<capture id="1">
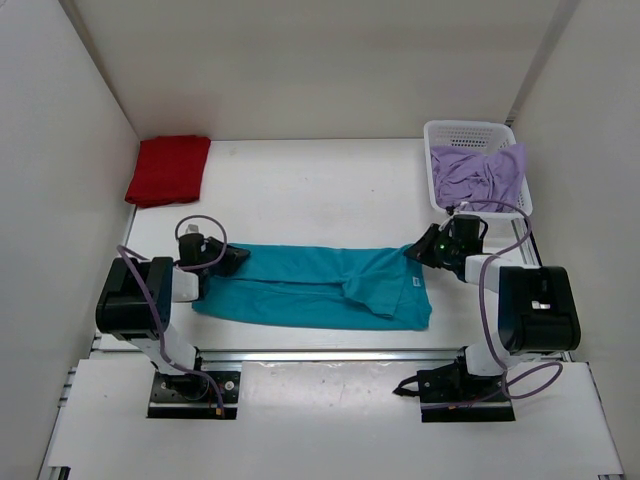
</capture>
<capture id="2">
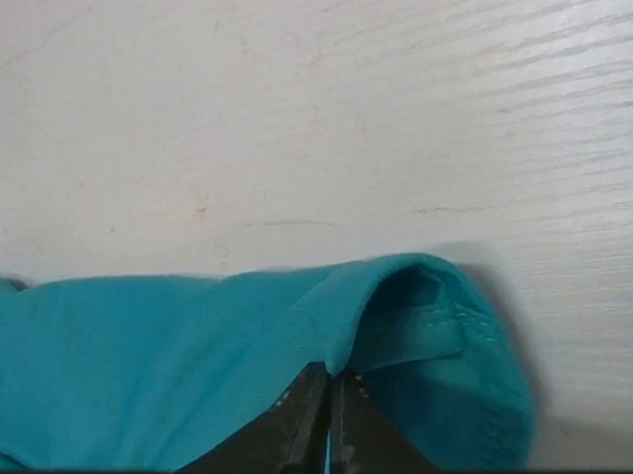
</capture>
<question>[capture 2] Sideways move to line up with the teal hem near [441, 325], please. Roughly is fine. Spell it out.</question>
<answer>right by three centimetres</answer>
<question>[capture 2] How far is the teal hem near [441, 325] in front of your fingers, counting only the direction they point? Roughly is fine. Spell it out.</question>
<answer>one centimetre</answer>
